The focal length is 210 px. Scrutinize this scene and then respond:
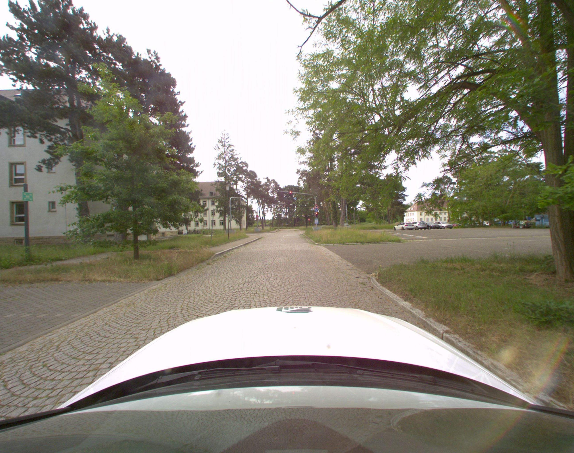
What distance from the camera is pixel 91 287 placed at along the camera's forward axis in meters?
6.04

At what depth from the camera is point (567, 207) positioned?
2.23 metres

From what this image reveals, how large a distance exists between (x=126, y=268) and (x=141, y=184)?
5.24m

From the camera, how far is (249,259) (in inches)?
384

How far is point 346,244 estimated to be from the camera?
1605 cm

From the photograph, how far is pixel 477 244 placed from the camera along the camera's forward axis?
1273cm

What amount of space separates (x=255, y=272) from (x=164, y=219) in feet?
18.0

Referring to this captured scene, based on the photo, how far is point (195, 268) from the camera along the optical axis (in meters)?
8.46

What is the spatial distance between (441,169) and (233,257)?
901 centimetres

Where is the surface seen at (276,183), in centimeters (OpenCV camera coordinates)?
(-541, -1489, 7853)

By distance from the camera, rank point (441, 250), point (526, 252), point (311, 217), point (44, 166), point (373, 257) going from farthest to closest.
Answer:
point (311, 217), point (44, 166), point (441, 250), point (373, 257), point (526, 252)

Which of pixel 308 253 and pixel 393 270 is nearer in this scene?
pixel 393 270

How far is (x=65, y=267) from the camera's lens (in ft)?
24.7

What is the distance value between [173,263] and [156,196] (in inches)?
128

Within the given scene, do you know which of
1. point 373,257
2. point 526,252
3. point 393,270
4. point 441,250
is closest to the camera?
point 393,270

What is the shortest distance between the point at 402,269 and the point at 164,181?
10162 millimetres

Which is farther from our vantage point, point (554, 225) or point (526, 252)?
point (526, 252)

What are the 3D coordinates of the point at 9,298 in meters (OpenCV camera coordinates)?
(-6.72, 1.72, 5.13)

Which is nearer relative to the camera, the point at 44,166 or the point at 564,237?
the point at 564,237

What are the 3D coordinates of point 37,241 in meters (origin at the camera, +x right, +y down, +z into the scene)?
(-22.60, 1.43, 19.17)

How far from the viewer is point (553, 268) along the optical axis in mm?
4352

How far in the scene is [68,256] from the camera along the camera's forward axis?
37.4 ft

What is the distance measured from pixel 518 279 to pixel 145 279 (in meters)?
9.65
